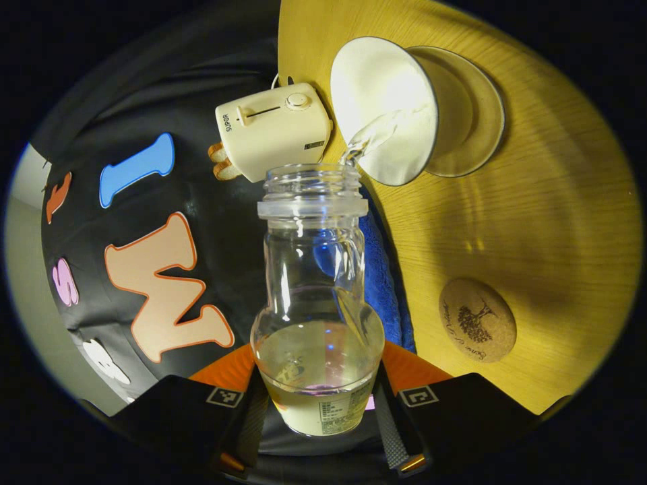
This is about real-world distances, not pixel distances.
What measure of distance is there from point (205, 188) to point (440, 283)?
509 millimetres

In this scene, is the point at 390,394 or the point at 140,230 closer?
the point at 390,394

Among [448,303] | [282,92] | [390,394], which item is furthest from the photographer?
[282,92]

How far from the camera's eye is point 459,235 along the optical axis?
0.14 meters

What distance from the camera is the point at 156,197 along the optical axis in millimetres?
418

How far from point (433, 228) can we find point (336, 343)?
0.467ft

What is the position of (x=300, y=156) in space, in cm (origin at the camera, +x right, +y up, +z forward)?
(-3.9, 16.4, 33.7)

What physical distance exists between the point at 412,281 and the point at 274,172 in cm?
22.7

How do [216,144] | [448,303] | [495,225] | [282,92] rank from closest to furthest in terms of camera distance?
[495,225]
[448,303]
[282,92]
[216,144]

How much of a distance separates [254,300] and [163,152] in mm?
509

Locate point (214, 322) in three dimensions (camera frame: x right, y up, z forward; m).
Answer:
(-0.257, -0.215, 0.431)

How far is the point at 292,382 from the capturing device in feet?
0.24

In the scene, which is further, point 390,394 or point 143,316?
point 143,316

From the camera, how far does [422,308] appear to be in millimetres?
237

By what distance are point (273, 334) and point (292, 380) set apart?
0.081 ft

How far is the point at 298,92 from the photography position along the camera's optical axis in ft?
0.79

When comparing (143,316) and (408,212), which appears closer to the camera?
(408,212)

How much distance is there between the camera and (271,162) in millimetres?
331

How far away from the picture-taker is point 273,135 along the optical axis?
254mm

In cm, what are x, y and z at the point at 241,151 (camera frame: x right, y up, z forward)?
(-11.1, 14.2, 25.7)

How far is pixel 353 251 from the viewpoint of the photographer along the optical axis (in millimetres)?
80

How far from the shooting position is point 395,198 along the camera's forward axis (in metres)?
0.21

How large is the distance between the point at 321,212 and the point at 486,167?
0.327 feet
